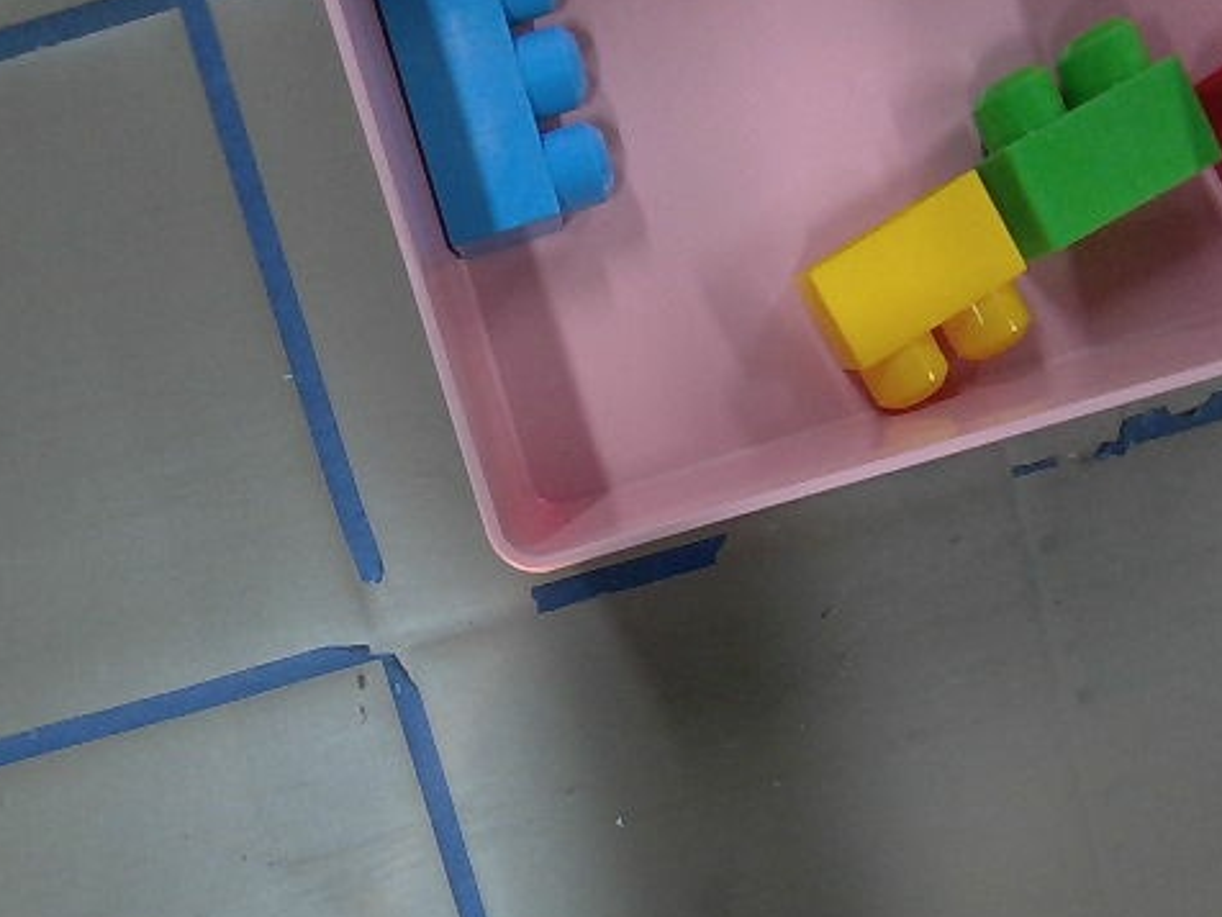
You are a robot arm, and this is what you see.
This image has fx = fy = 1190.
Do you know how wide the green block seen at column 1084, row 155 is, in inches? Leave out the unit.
2.8

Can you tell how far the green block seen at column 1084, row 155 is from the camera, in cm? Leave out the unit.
38.9

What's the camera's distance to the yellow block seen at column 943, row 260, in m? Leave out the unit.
0.394

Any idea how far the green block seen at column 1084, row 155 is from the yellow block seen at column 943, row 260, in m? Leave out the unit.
0.056

